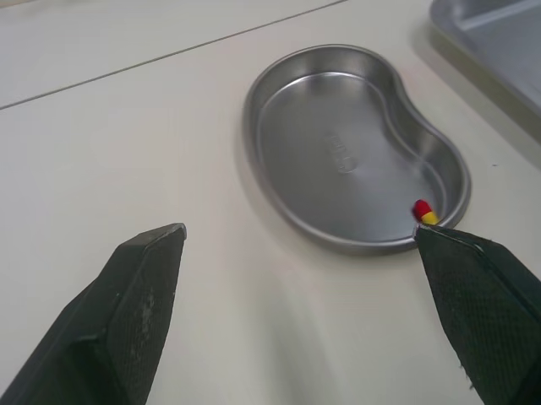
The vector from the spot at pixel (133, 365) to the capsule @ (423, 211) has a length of 16.8 centimeters.
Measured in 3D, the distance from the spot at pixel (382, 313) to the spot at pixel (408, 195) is 7.3 centimeters.
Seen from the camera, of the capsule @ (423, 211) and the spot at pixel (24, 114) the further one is the spot at pixel (24, 114).
